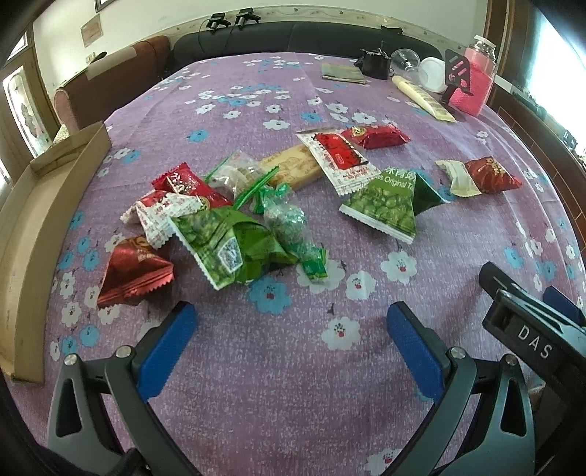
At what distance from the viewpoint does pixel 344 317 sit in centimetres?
10.9

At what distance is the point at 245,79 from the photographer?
314 mm

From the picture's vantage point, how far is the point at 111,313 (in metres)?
0.104

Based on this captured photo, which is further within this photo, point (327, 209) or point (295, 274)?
point (327, 209)

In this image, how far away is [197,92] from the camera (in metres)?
0.292

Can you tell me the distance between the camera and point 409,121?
0.747ft

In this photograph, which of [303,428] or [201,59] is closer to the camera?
[303,428]

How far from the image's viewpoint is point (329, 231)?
0.138 m

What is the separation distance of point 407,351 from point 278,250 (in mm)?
81

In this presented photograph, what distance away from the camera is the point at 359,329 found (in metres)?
0.105

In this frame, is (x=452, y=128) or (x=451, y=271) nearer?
(x=451, y=271)

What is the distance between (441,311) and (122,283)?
0.573ft

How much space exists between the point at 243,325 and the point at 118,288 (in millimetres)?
68

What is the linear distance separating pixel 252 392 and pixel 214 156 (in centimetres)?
18.1

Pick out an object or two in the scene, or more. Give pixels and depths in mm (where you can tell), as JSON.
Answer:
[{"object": "shallow cardboard box", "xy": [44, 205]}, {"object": "crinkly dark-red foil packet", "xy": [134, 271], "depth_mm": 88}]

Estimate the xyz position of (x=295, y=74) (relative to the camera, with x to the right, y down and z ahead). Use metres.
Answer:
(0.007, -0.301, 0.323)

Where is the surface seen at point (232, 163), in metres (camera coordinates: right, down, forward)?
(-0.040, -0.053, 0.145)

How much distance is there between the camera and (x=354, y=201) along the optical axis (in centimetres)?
13.8
